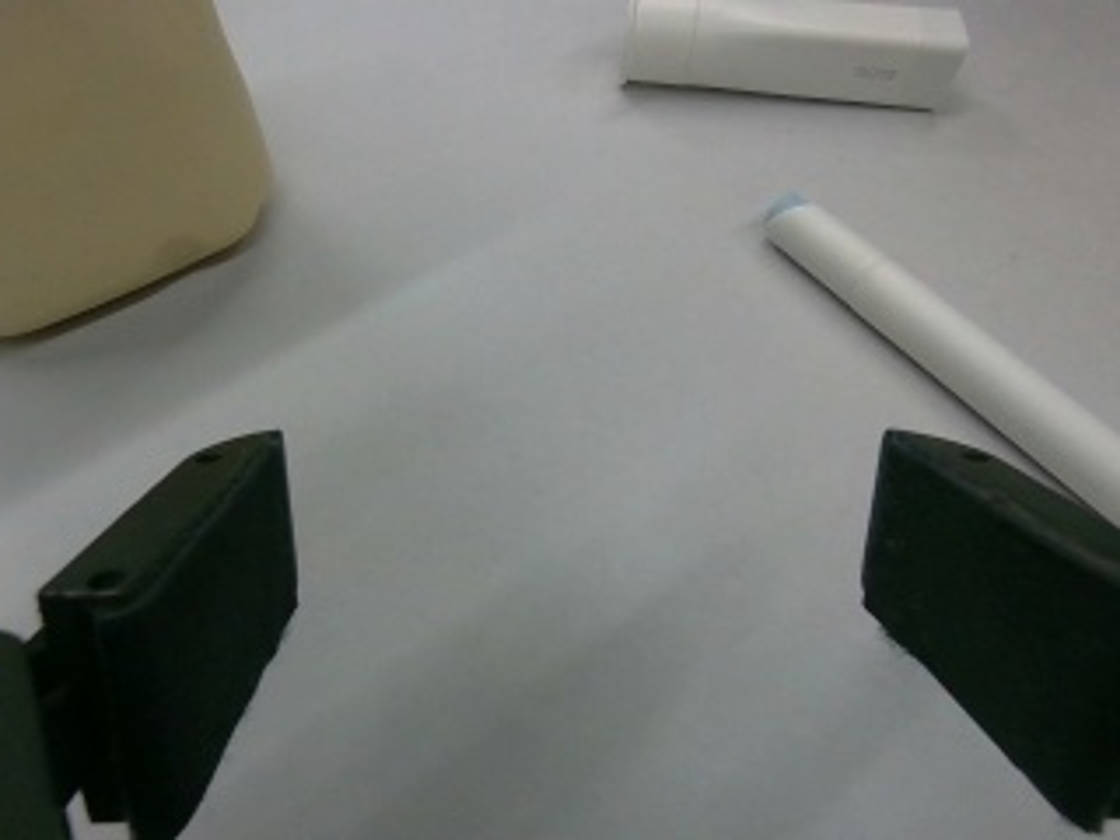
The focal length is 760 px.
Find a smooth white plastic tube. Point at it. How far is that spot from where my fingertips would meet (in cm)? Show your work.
Where the fingertips would meet: pixel (584, 471), depth ≈ 11.4 cm
Smooth white plastic tube: pixel (1107, 470), depth ≈ 13.6 cm
Forward = object depth - fingertip depth = 13.6 - 11.4 = 2.2 cm
Right of the fingertips ≈ 9.6 cm
Down from the fingertips ≈ 0.2 cm
Total distance = √(forward² + right² + down²) = √(2.2² + 9.6² + 0.2²) = 9.9 cm
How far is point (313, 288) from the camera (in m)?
0.18
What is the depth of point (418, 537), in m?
0.14
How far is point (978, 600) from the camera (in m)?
0.08
